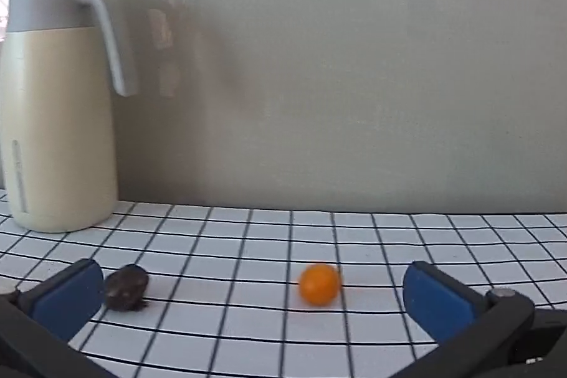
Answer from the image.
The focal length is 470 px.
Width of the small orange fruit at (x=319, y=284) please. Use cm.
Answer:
3.6cm
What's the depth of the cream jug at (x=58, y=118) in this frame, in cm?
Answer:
43.5cm
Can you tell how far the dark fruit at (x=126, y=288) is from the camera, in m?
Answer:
0.335m
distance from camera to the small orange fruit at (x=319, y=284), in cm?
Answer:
34.9cm
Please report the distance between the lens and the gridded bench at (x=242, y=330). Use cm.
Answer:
32.7cm
